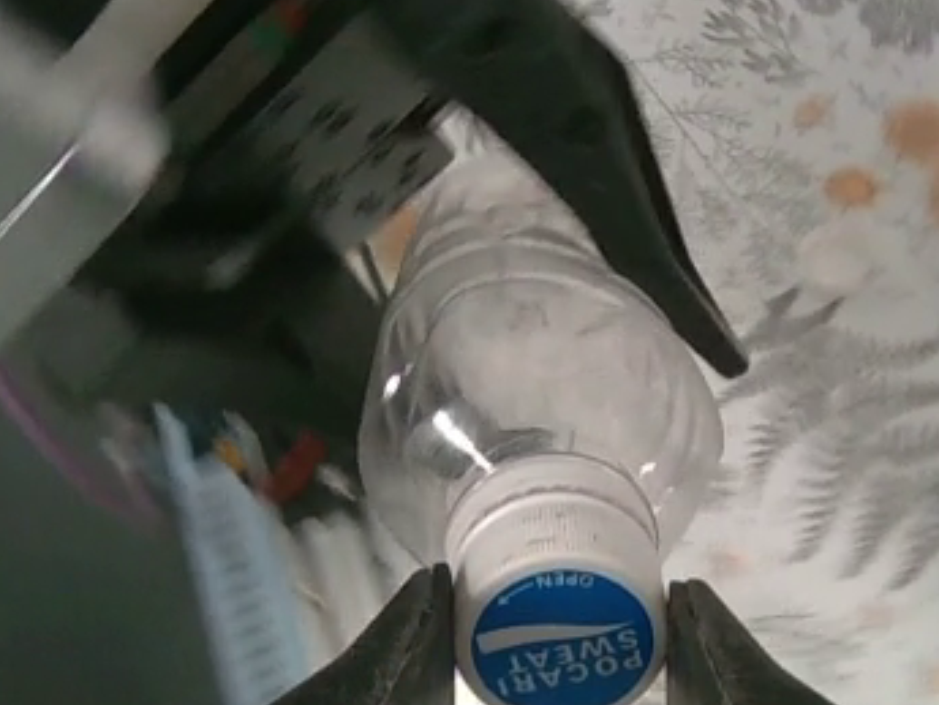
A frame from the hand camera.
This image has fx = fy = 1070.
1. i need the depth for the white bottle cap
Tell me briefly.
I'd estimate 14.0 cm.
